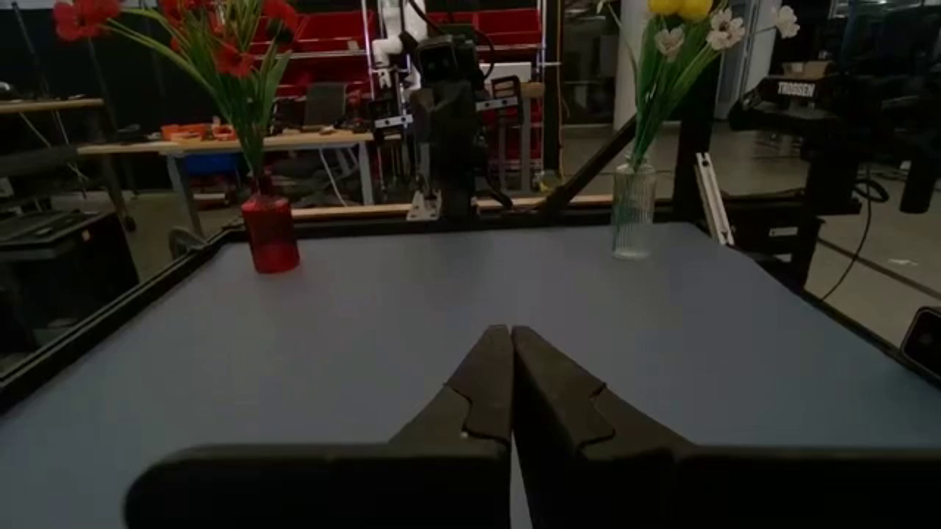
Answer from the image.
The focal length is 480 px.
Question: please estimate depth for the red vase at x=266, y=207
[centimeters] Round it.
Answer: About 60 centimeters.

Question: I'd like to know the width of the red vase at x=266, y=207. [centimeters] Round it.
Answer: Somewhere near 6 centimeters.

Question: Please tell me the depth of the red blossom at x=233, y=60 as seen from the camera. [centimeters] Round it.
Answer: Depth: 44 centimeters.

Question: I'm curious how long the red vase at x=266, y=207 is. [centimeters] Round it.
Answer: Best guess, 11 centimeters.

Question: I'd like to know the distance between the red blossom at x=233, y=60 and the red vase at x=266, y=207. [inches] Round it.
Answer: My estimate is 8 inches.

